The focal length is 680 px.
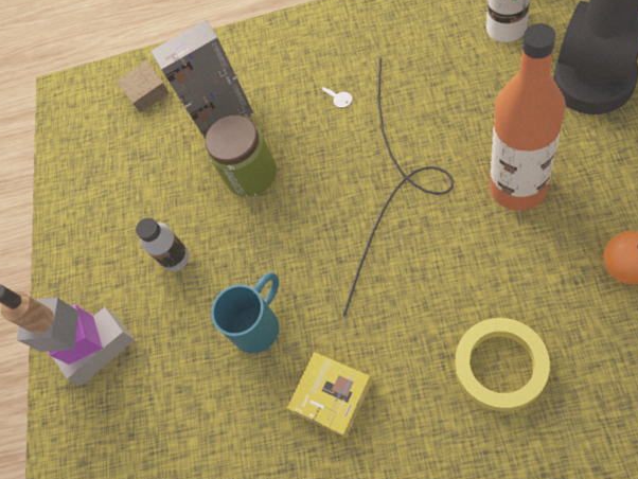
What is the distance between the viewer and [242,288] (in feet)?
2.825

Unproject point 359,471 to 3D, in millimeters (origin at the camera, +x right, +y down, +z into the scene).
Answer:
(49, 277, 812)

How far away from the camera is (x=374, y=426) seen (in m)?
0.830

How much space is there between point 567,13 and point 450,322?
52.4 centimetres

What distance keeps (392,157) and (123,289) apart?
433 mm

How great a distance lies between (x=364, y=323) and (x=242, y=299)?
163 mm

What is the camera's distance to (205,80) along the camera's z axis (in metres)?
0.957

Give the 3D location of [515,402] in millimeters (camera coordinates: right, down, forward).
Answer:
(228, 189, 787)

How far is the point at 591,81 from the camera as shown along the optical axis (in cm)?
91.9

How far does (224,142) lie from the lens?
92.5 centimetres

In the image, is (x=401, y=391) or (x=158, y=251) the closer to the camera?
(x=401, y=391)

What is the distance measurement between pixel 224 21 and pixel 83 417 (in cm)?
147.7

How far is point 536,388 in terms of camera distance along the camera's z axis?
789 mm

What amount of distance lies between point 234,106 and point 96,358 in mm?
416

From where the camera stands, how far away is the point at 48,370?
94.9cm

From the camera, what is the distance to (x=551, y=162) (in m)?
0.829

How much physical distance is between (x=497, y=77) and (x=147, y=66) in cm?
55.8

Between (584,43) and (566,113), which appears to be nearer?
(584,43)

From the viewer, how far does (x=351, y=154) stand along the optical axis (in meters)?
1.001

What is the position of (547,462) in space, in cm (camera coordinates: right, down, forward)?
(26.1, 25.5, 77.5)
